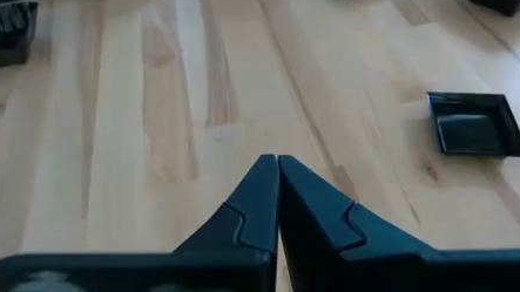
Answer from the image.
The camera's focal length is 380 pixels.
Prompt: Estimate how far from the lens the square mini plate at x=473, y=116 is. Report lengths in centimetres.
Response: Approximately 30.4 centimetres.

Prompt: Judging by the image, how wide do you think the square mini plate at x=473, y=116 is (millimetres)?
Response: About 59 millimetres, judging by the image.

